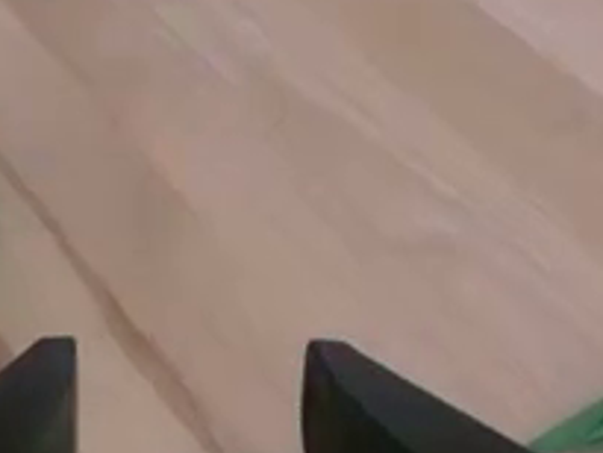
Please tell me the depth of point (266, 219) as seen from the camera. About 0.380 m
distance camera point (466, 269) About 0.362 m
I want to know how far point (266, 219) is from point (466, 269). About 0.077 m
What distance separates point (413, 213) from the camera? About 0.374 m
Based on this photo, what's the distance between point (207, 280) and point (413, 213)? About 0.082 m
